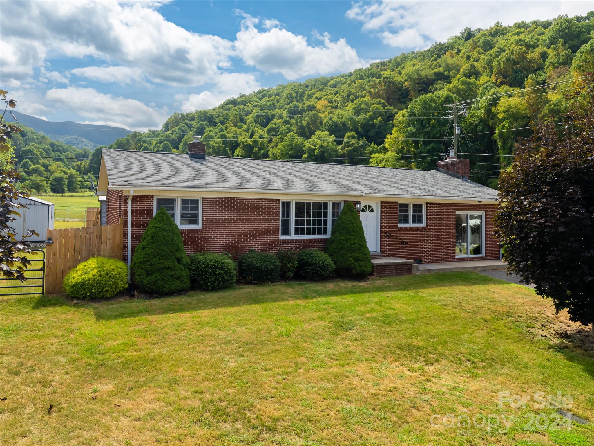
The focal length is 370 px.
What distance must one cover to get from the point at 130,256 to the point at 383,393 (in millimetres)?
8410

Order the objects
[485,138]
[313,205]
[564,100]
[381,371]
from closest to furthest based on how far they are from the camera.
[381,371] → [313,205] → [564,100] → [485,138]

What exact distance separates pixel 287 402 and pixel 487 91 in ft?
153

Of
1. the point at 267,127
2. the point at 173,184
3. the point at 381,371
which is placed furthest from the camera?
the point at 267,127

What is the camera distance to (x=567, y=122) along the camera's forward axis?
790cm

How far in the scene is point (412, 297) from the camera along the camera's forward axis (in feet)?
33.7

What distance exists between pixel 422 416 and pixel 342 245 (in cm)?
824

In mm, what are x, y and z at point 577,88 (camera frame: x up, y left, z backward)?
(3501, -7299, -9625)

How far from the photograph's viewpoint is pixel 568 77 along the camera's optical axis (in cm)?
3369

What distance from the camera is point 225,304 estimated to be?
30.3 ft

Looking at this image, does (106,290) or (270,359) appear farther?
(106,290)

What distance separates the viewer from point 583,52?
3325 centimetres

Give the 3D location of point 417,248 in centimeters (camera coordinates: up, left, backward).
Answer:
(-107, -504, -1545)

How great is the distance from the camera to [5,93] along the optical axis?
3.60 m

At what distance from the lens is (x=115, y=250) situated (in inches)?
421

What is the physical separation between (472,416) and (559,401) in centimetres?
154

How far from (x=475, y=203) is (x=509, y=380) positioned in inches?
490

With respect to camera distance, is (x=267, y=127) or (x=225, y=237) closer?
(x=225, y=237)

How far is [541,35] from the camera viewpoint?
44.2 m

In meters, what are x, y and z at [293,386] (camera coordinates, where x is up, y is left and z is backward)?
(-2.33, 0.05, -5.29)

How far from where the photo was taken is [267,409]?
4.67m

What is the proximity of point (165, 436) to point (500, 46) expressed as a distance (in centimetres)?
5669

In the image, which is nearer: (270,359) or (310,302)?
(270,359)
